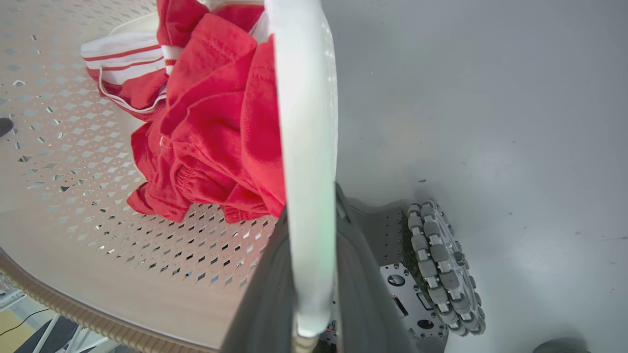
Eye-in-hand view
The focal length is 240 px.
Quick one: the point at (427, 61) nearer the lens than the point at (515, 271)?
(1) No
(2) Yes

2

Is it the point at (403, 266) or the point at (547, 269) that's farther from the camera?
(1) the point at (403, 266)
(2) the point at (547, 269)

2

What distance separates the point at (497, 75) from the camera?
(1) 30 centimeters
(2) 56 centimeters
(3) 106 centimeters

1

